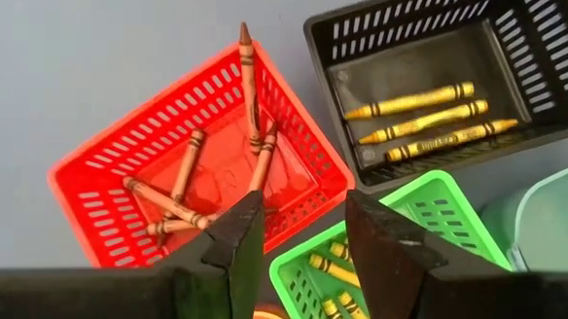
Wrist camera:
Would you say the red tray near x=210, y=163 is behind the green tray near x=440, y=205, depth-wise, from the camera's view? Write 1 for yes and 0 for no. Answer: 1
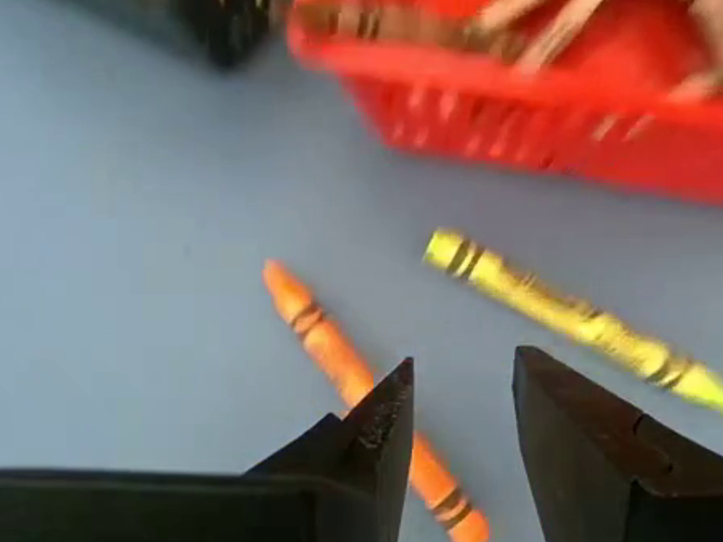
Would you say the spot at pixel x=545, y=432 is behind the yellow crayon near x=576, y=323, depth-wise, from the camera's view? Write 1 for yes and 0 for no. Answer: 0
